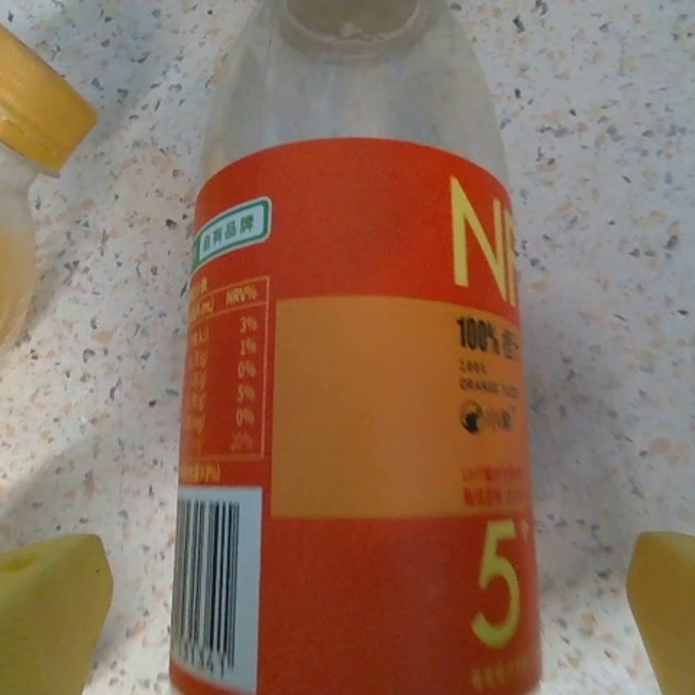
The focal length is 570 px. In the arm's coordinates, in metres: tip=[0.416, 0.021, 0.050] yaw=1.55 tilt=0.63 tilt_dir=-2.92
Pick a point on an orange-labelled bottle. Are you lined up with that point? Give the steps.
Orange-labelled bottle: pixel (356, 407)
Going straight down, the gripper lands at: (366, 563)
Error right in the image ≈ 0.004 m
Error up in the image ≈ 0.024 m
Image right, in the arm's axes = (cos(yaw), sin(yaw)) = (cos(1.55), sin(1.55)) = (0.021, 1.000)
Image up, in the arm's axes = (-sin(yaw), cos(yaw)) = (-1.000, 0.021)
Move = error right × image right + error up × image up = 0.004 × (0.021, 1.000) + 0.024 × (-1.000, 0.021) = (-0.024, 0.005) m
New position = tip + move = (0.416, 0.021) + (-0.024, 0.005) = (0.392, 0.026) m
Length of the move = √((-0.024)² + 0.005²) = 0.025 m
Lined up (within 0.02 m)? 0.025 ≥ 0.02, so no
